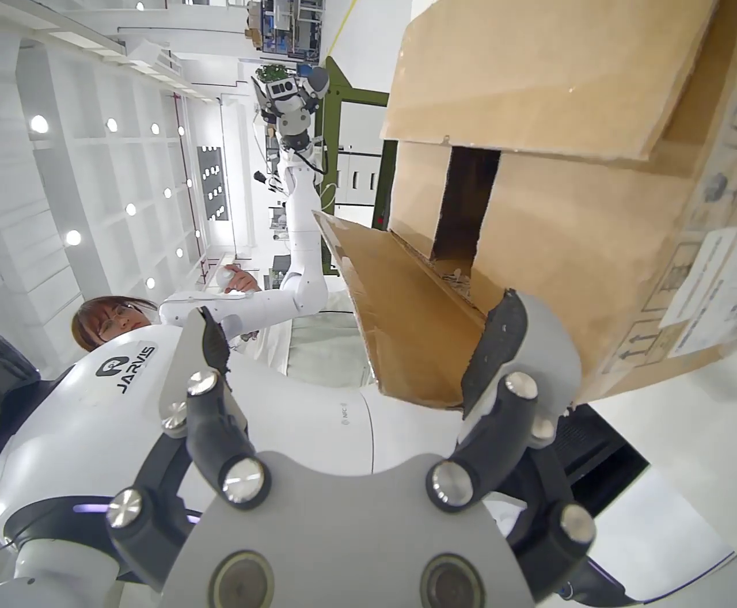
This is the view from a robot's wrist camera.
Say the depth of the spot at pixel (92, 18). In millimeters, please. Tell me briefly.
It's about 3903 millimetres away.
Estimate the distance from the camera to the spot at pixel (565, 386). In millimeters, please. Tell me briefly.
I'd estimate 75 millimetres.
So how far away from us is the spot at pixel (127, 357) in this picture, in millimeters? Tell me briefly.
Approximately 320 millimetres.
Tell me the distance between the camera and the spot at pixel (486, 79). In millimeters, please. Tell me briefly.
The depth is 160 millimetres.
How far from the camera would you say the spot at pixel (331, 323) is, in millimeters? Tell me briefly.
931 millimetres, roughly.
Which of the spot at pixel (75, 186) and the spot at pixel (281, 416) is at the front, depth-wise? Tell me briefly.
The closer one is the spot at pixel (281, 416).
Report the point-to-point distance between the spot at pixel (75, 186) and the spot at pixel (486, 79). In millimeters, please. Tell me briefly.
Estimated: 6081 millimetres.
